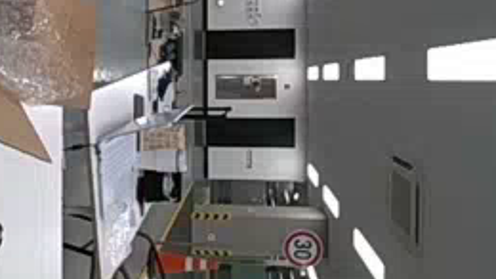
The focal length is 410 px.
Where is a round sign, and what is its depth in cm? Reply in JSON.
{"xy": [302, 243], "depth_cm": 478.6}
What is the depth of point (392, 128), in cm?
450.1
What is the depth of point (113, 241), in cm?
128.5
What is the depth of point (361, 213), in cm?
561.4
